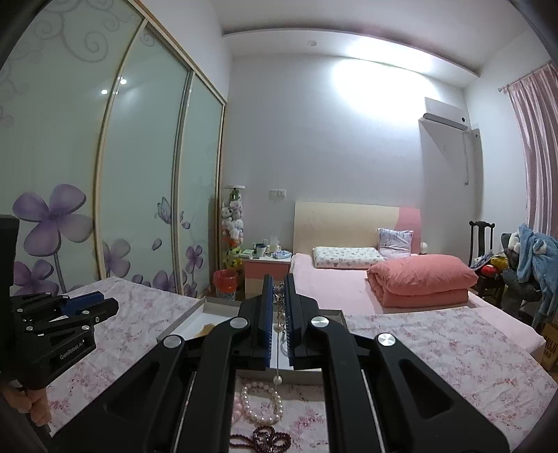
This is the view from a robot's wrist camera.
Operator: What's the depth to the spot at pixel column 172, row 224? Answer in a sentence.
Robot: Seen from the camera, the spot at pixel column 172, row 224 lies at a depth of 157.0 cm.
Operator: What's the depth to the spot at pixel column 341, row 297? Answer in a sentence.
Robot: Seen from the camera, the spot at pixel column 341, row 297 lies at a depth of 126.4 cm.
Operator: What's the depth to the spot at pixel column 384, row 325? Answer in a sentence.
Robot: Seen from the camera, the spot at pixel column 384, row 325 lies at a depth of 41.0 cm.
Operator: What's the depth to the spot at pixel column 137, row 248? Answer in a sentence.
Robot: Seen from the camera, the spot at pixel column 137, row 248 lies at a depth of 116.0 cm.
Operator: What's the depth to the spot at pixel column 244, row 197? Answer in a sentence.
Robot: Seen from the camera, the spot at pixel column 244, row 197 lies at a depth of 238.4 cm.
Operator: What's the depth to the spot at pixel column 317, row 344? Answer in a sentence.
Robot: Seen from the camera, the spot at pixel column 317, row 344 lies at a depth of 7.1 cm.
